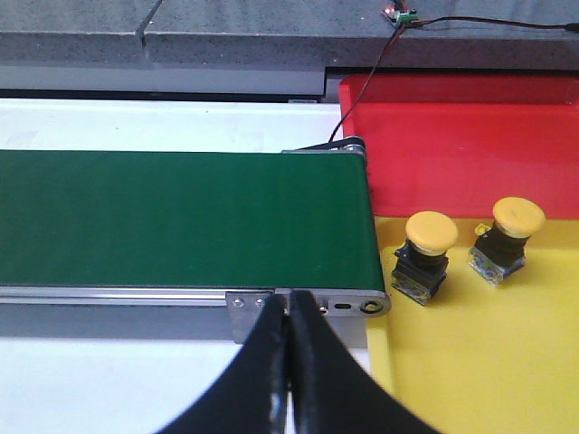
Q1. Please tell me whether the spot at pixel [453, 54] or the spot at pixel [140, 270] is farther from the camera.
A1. the spot at pixel [453, 54]

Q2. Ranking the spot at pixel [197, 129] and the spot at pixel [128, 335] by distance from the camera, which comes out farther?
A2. the spot at pixel [197, 129]

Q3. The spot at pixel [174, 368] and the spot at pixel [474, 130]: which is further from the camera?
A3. the spot at pixel [474, 130]

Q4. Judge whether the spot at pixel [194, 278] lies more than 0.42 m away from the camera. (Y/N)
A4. N

